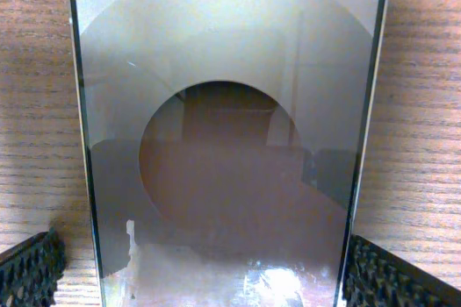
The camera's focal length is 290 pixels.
Query: How far ahead, along the approach direction, is the phone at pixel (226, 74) from the gripper fingers (centimetres)? Return JSON.
Result: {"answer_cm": 1.0}
Query: lateral delta fingertips to the phone
I need it in centimetres. Return JSON. Count right as positive.
Result: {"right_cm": 0.7}
Query: in the cam frame, jaws up or down toward the phone
Return JSON.
Result: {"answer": "up"}
